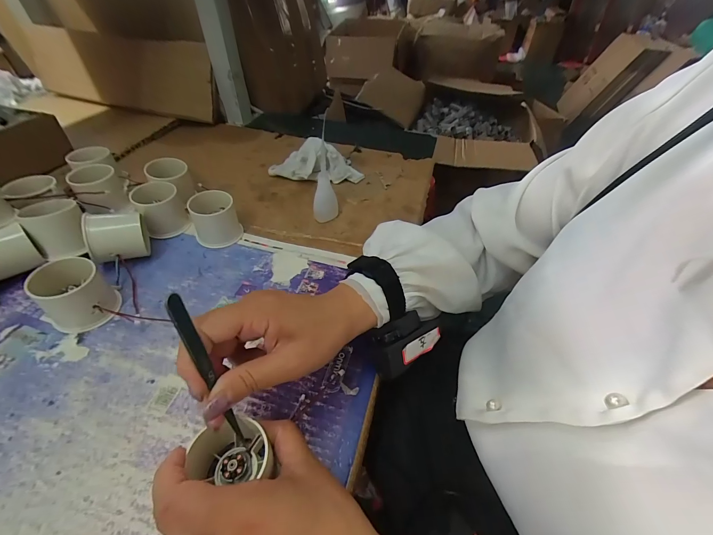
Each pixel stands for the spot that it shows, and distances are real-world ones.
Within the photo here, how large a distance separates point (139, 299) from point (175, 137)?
399mm

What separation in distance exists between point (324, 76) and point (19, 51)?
0.78 meters

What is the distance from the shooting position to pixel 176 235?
0.40 m

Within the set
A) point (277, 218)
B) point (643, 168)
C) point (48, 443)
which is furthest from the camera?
point (277, 218)

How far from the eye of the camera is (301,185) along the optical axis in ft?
1.62

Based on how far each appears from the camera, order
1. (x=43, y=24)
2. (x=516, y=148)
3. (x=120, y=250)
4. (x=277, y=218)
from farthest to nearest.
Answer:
(x=516, y=148) → (x=43, y=24) → (x=277, y=218) → (x=120, y=250)

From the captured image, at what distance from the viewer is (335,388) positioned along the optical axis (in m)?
0.27

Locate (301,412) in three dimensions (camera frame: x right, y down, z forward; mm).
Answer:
(-46, 120, 258)

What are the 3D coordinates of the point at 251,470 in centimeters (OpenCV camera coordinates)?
(-7.2, 13.8, 21.1)

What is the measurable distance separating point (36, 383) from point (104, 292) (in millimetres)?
88

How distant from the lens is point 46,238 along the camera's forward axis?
329 millimetres

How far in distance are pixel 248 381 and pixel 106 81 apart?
758 mm

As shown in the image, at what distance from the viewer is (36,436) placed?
0.24 m

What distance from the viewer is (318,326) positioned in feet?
0.71

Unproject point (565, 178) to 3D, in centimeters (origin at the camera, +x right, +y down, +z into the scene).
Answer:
(16.5, -7.0, 24.4)

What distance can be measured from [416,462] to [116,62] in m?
0.83

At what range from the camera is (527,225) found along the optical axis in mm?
282

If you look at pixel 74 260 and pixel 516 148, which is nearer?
pixel 74 260

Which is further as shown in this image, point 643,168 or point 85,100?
point 85,100

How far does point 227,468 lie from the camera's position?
203 millimetres

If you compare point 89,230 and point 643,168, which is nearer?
point 643,168

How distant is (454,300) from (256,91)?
0.90 m

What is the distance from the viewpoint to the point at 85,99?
656 millimetres
